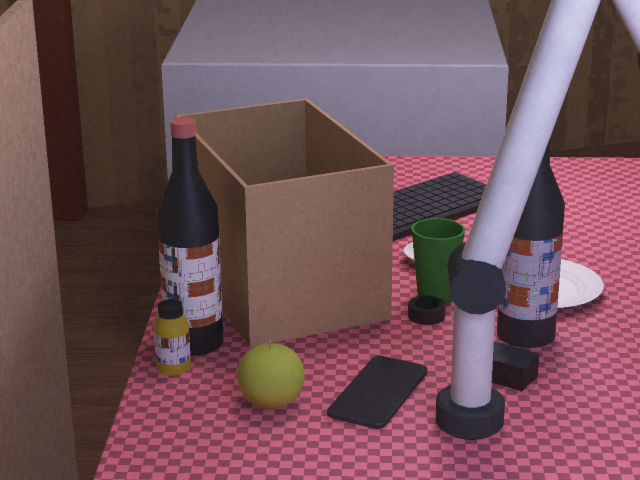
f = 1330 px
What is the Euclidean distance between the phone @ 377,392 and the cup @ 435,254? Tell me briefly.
Going straight from the phone @ 377,392 to the cup @ 435,254 covers 0.3m.

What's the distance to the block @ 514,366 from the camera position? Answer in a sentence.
In this image, the depth of the block @ 514,366 is roughly 1.6m.

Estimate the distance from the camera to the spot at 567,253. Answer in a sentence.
From the look of it, the spot at 567,253 is 2.0m from the camera.

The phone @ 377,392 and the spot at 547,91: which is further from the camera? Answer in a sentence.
Seen from the camera, of the phone @ 377,392 and the spot at 547,91 the further one is the phone @ 377,392.

